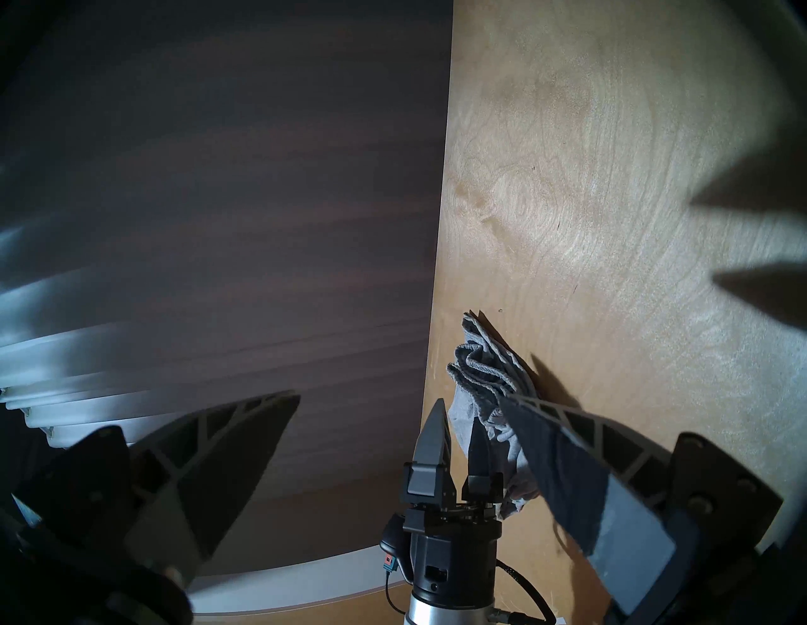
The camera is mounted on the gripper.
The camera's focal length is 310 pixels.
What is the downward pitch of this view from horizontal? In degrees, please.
13
